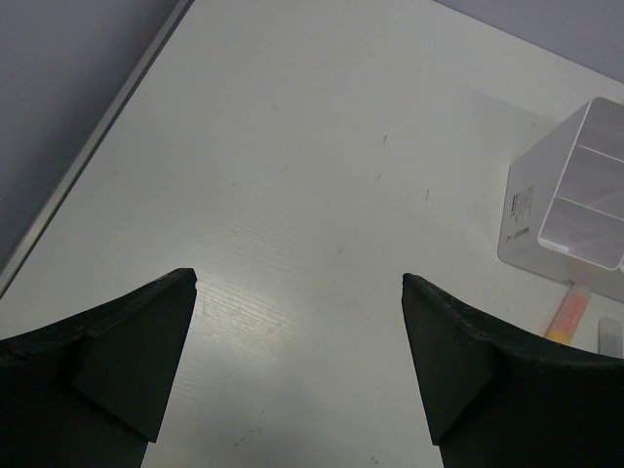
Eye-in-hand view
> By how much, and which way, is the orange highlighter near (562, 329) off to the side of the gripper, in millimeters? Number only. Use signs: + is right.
286
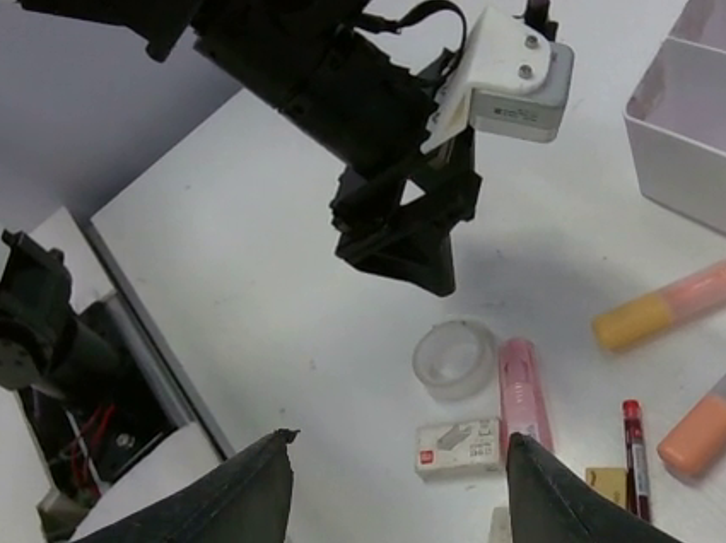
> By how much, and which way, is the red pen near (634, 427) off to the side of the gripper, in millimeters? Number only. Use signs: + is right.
124
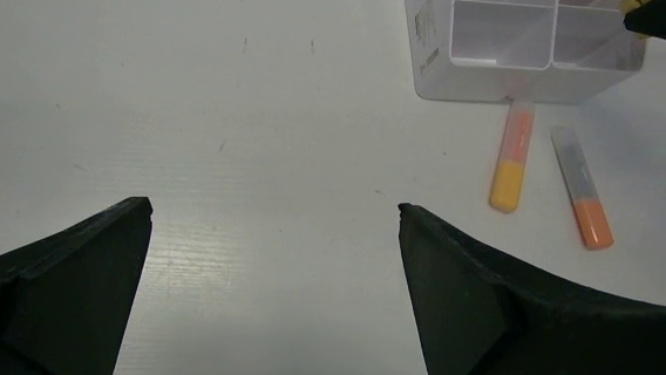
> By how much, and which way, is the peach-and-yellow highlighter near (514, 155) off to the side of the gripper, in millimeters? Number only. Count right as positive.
210
